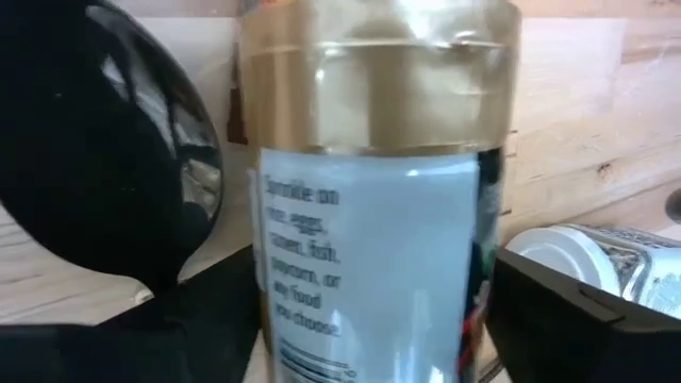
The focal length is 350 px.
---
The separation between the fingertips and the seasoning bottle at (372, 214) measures 54 mm.
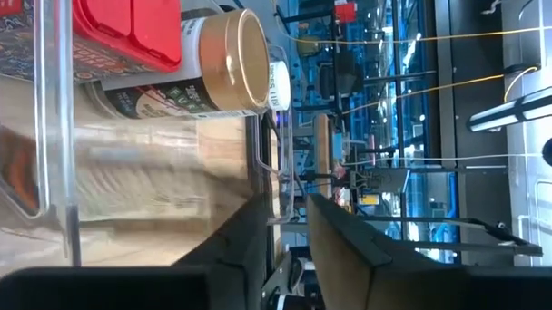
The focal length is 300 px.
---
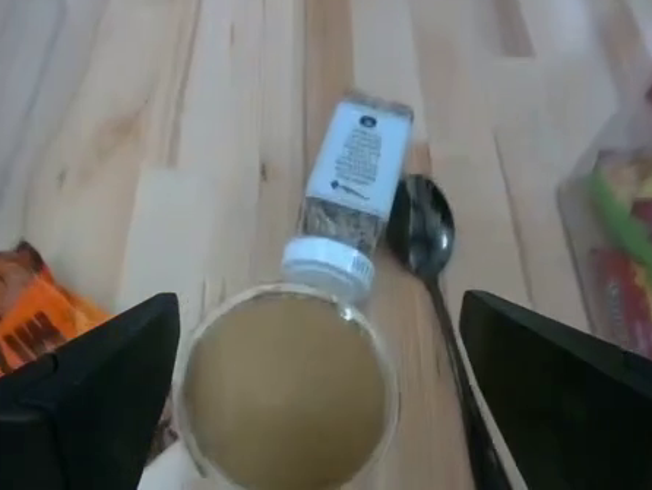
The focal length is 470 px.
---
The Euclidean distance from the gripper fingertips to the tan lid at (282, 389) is 29 mm.
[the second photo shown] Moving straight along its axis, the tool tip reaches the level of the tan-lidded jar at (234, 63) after 69 mm.
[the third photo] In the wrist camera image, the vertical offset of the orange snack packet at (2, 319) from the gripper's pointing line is 55 mm down.
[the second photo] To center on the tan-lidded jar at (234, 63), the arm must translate left.
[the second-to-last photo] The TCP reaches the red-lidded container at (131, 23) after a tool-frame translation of 62 mm left, 65 mm up and 29 mm forward.
